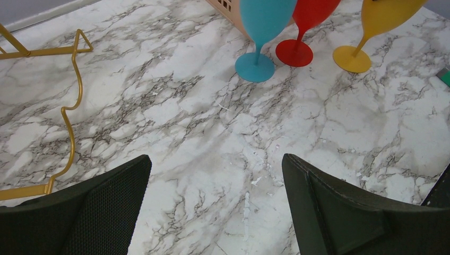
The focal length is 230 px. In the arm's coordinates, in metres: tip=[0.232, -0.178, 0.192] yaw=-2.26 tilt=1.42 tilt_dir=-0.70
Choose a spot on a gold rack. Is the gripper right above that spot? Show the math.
Gold rack: at (38, 189)
Spot straight below the gripper: (216, 216)
Error right in the image ≈ -0.239 m
Error up in the image ≈ 0.032 m
Image right, in the arm's axes = (cos(yaw), sin(yaw)) = (cos(-2.26), sin(-2.26)) = (-0.636, -0.772)
Image up, in the arm's axes = (-sin(yaw), cos(yaw)) = (0.772, -0.636)
Move = error right × image right + error up × image up = -0.239 × (-0.636, -0.772) + 0.032 × (0.772, -0.636) = (0.177, 0.164) m
Goal = tip + move = (0.232, -0.178) + (0.177, 0.164) = (0.409, -0.014) m
Length of the move = √(0.177² + 0.164²) = 0.241 m
Lined up (within 0.02 m)? 0.241 ≥ 0.02, so no
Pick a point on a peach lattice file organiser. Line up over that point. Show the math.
Peach lattice file organiser: at (233, 14)
Spot straight below the gripper: (216, 216)
Error right in the image ≈ 0.030 m
Error up in the image ≈ 0.388 m
Image right, in the arm's axes = (cos(yaw), sin(yaw)) = (cos(-2.26), sin(-2.26)) = (-0.636, -0.772)
Image up, in the arm's axes = (-sin(yaw), cos(yaw)) = (0.772, -0.636)
Move = error right × image right + error up × image up = 0.030 × (-0.636, -0.772) + 0.388 × (0.772, -0.636) = (0.280, -0.270) m
Goal = tip + move = (0.232, -0.178) + (0.280, -0.270) = (0.512, -0.448) m
Length of the move = √(0.280² + (-0.270)²) = 0.389 m
Lined up to begin with (within 0.02 m)? 0.389 ≥ 0.02, so no
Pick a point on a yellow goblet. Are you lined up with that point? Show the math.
Yellow goblet: at (384, 13)
Spot straight below the gripper: (216, 216)
Error right in the image ≈ 0.249 m
Error up in the image ≈ 0.264 m
Image right, in the arm's axes = (cos(yaw), sin(yaw)) = (cos(-2.26), sin(-2.26)) = (-0.636, -0.772)
Image up, in the arm's axes = (-sin(yaw), cos(yaw)) = (0.772, -0.636)
Move = error right × image right + error up × image up = 0.249 × (-0.636, -0.772) + 0.264 × (0.772, -0.636) = (0.045, -0.360) m
Goal = tip + move = (0.232, -0.178) + (0.045, -0.360) = (0.277, -0.538) m
Length of the move = √(0.045² + (-0.360)²) = 0.363 m
Lined up (within 0.02 m)? 0.363 ≥ 0.02, so no
